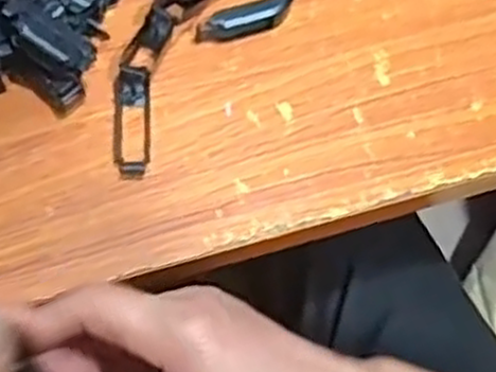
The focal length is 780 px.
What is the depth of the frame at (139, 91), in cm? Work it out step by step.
Opposite edges: (155, 4), (121, 178)
Physical size ≈ 9.2 cm
Size in pixels = √((155 - 121)² + (178 - 4)²) = 177 px
Distance from the camera = focal length · physical size / size in pixels = 780 · 9.2 / 177 = 40.5 cm
